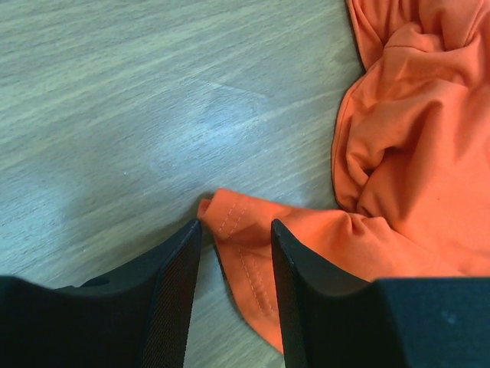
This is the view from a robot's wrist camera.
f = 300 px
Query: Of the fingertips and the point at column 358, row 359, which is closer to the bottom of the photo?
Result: the point at column 358, row 359
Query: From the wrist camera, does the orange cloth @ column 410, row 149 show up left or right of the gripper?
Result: right
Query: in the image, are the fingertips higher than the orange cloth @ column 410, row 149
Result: no
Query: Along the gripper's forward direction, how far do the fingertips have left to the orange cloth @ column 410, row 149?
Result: 1.9 in
